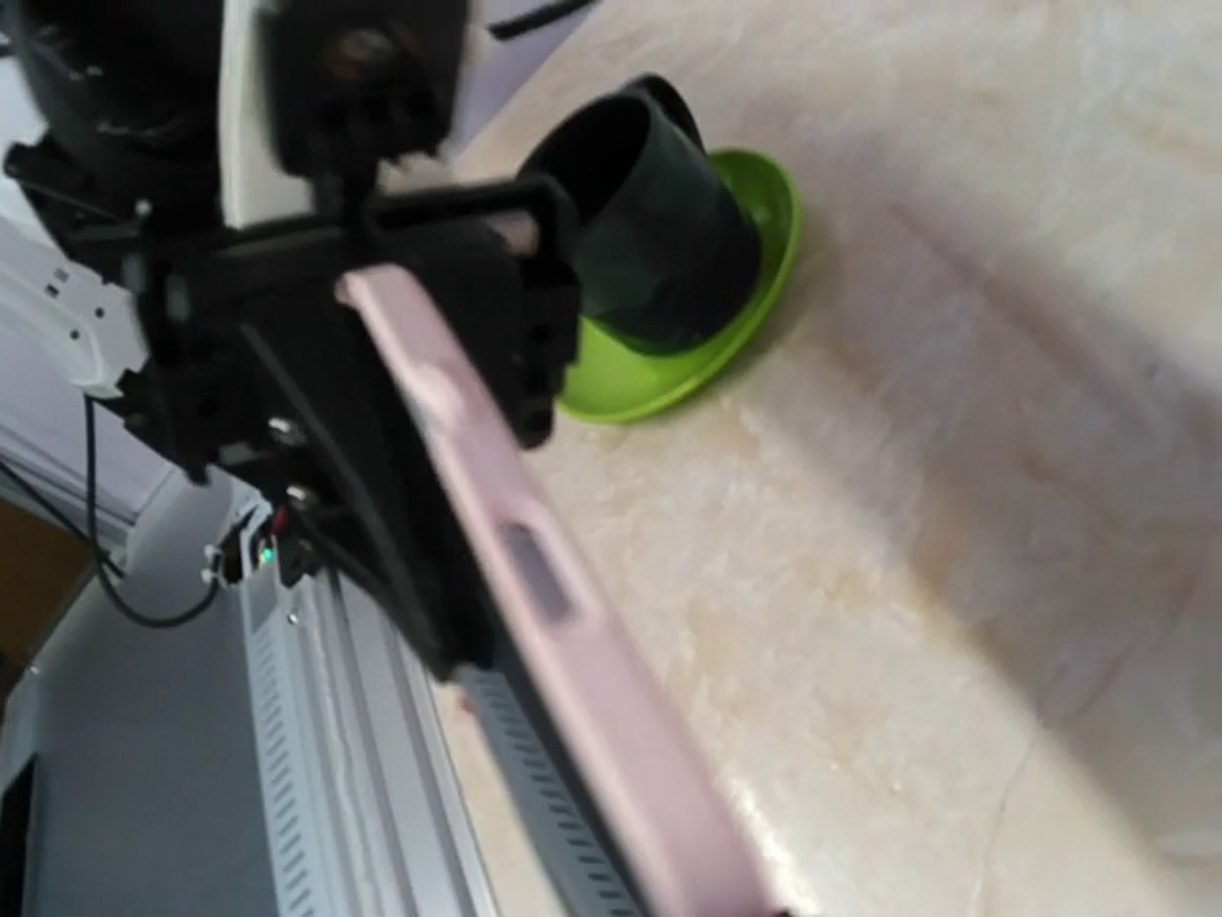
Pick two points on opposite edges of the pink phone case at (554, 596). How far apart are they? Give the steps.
Real span: about 1.2 cm
Opposite edges: (506, 622), (594, 576)
Span in pixels = sqrt((594 - 506)^2 + (622 - 576)^2) = 99 px
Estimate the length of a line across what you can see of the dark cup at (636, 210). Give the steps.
Real span: about 11.5 cm
Opposite edges: (581, 111), (707, 337)
Span in pixels = sqrt((707 - 581)^2 + (337 - 111)^2) = 259 px
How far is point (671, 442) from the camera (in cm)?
41.2
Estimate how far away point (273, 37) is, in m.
0.138
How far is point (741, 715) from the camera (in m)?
0.322
